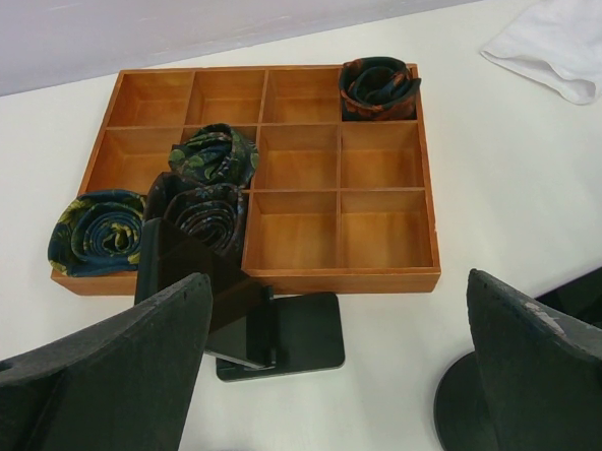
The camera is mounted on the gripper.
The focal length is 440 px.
Depth estimate for the dark phone at x=182, y=259, please. About 276 mm from the camera.
Work out how far the wooden compartment tray at x=365, y=277 is from point x=217, y=348. ~150 mm
I need to know if the wooden compartment tray at x=365, y=277 is closer than 800 mm to the camera. Answer yes or no. Yes.
